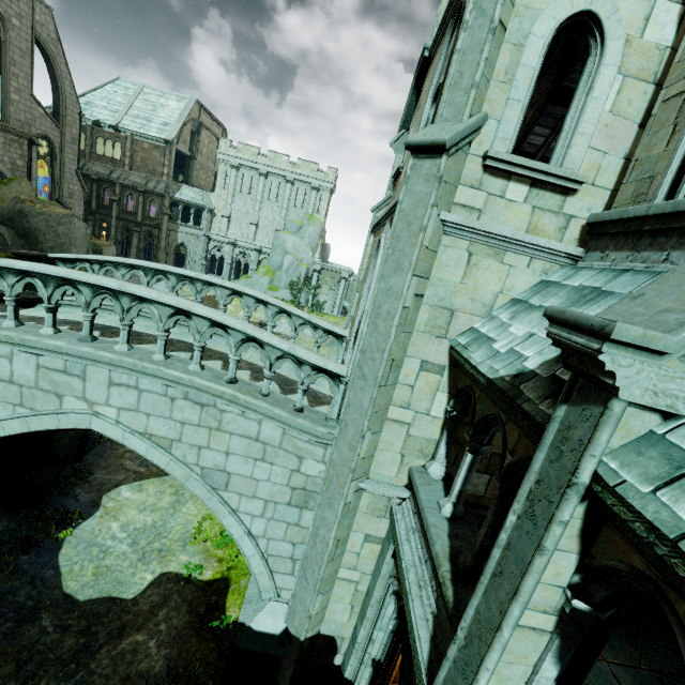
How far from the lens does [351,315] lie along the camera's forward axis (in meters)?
13.0

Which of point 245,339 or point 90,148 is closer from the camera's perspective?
point 245,339

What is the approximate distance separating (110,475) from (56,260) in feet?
25.2

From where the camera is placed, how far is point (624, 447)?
2.30 m

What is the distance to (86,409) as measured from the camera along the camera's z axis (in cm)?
637

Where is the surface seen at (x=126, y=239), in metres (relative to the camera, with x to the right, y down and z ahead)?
(-26.49, -12.68, 42.06)

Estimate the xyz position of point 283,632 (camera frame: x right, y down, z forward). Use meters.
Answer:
(-1.22, 5.95, 7.04)

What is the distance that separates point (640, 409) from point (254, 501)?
649 centimetres

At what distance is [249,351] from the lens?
9.01 meters

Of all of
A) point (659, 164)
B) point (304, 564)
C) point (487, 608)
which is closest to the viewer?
point (487, 608)

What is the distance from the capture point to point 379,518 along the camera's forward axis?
657 centimetres

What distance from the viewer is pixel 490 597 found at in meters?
2.98

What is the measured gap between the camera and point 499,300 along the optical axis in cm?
549

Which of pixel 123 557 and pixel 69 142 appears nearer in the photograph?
pixel 123 557

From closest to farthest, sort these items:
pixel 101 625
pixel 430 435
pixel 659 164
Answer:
1. pixel 659 164
2. pixel 430 435
3. pixel 101 625

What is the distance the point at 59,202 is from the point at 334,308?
2862 cm

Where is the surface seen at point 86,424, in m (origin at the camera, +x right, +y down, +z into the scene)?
(-4.81, 1.54, 6.43)

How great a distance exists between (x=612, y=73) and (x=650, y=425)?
16.8 ft

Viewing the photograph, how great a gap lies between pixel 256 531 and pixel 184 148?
45746 mm

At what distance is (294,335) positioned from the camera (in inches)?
365

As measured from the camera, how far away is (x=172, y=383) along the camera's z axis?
6.13m

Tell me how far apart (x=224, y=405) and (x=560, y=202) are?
253 inches

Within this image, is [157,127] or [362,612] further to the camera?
[157,127]
